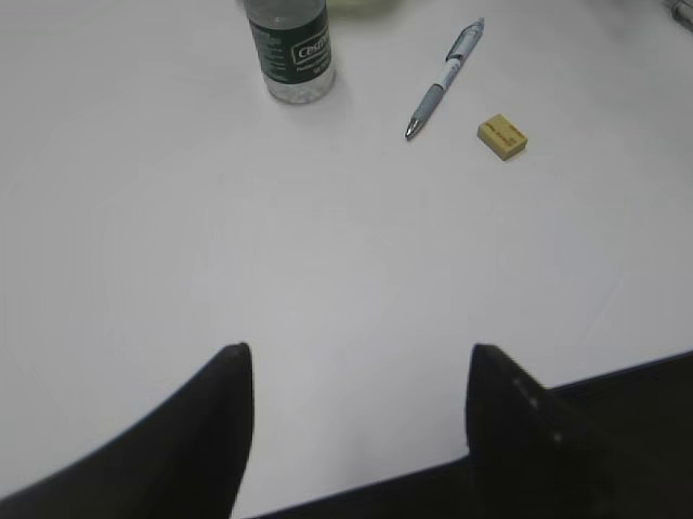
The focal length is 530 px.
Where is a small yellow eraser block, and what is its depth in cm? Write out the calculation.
Position in the image: (499, 134)
Edge pixels: (486, 122), (518, 152)
Span in pixels = √((518 - 486)² + (152 - 122)²) = 44 px
Physical span ≈ 3.3 cm
Depth = focal length × physical span / span in pixels = 530 × 3.3 / 44 = 39.8 cm
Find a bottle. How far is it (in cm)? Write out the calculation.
Position in the image: (289, 27)
Edge pixels: (257, 53), (329, 44)
Span in pixels = √((329 - 257)² + (53 - 44)²) = 73 px
Physical span ≈ 5.4 cm
Depth = focal length × physical span / span in pixels = 530 × 5.4 / 73 = 39.2 cm
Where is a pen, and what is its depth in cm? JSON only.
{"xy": [470, 35], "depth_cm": 45.6}
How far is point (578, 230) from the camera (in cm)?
37.1
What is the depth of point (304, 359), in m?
0.336
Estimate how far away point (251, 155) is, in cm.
41.6
